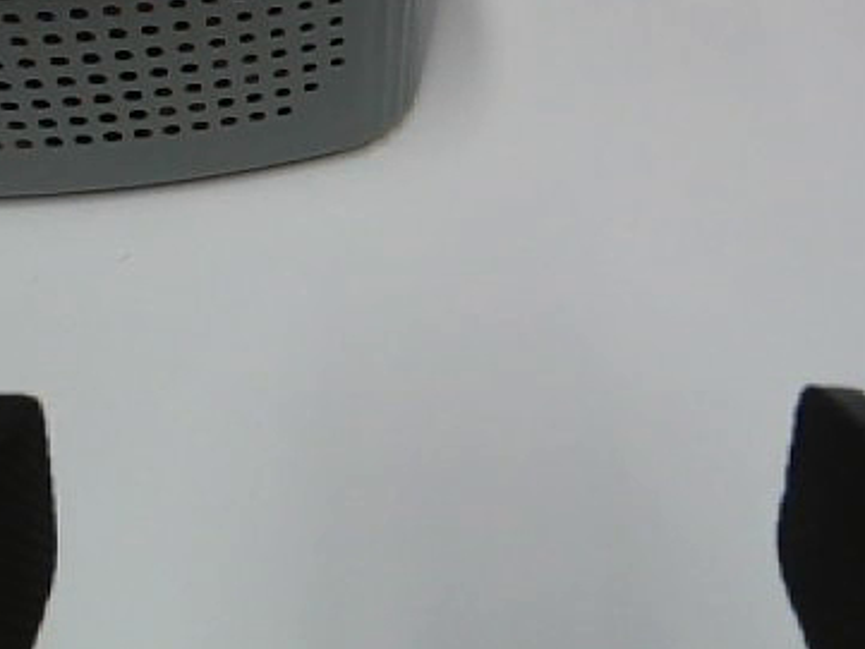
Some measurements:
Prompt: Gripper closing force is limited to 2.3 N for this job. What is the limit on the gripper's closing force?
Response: 2.3 N

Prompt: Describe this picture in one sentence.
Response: Two black gripper fingers reach in from the sides over a mostly bare white surface, with part of a grey plastic container full of small holes beyond them.

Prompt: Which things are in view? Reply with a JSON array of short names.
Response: ["grey perforated plastic container", "white surface", "two black gripper fingers"]

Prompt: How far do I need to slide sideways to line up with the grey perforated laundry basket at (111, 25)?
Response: left: 9.6 centimeters

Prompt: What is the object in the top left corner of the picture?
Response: It is part of a grey plastic basket or similar container with rows of small holes.

